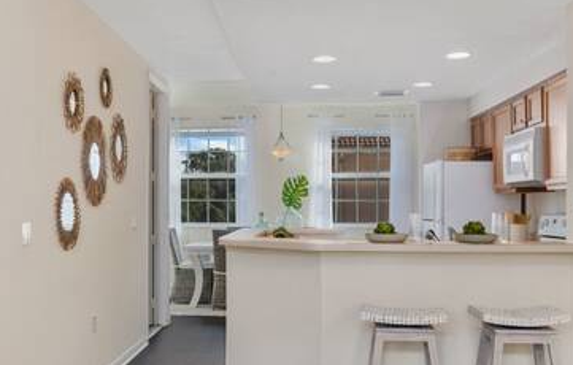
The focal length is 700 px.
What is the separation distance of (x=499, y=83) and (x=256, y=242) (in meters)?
3.17

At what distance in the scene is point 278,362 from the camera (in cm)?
390

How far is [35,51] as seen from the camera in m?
3.49

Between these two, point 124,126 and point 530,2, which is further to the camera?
point 124,126

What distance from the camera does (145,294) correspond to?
19.9ft

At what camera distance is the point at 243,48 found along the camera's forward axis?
4.53 m

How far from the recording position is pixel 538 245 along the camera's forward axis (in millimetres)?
3615

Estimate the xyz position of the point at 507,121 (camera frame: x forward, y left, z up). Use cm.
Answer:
(602, -185, 52)

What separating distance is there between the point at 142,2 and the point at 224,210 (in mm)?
4464

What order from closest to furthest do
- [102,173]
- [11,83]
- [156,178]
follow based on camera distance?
1. [11,83]
2. [102,173]
3. [156,178]

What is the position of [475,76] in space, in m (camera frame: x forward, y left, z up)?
(5.86, -1.55, 0.87)

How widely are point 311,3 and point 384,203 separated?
197 inches

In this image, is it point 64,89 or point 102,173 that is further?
point 102,173

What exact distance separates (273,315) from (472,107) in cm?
414

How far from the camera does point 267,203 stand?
8.38 metres

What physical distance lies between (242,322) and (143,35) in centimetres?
229

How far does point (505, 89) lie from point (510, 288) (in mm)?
2710

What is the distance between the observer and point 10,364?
126 inches

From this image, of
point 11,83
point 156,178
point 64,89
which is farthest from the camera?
point 156,178

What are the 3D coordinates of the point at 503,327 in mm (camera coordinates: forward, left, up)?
(3365, -1014, -680)

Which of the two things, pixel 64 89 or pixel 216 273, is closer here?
pixel 64 89

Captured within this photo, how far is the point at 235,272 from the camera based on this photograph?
4.12m

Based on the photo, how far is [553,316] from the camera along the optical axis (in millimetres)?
3301
